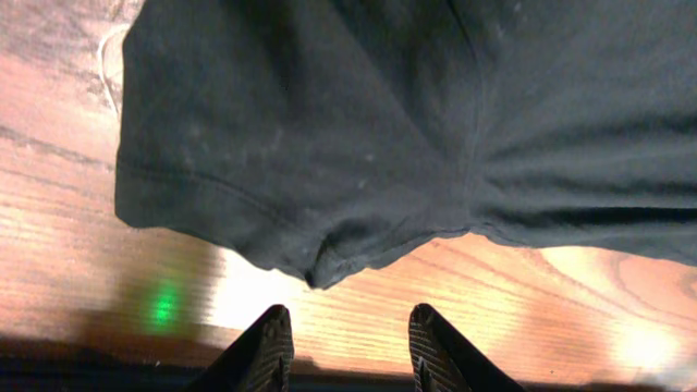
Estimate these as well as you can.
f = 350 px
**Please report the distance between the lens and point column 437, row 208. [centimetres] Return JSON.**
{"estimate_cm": 16.8}

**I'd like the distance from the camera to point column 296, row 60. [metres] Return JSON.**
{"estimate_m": 0.114}

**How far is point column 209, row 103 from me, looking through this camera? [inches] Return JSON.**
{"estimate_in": 4.6}

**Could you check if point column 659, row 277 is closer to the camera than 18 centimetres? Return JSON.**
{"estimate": false}

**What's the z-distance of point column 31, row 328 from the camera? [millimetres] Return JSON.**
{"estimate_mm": 165}

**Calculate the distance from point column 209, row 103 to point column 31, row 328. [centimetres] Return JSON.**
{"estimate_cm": 14.7}

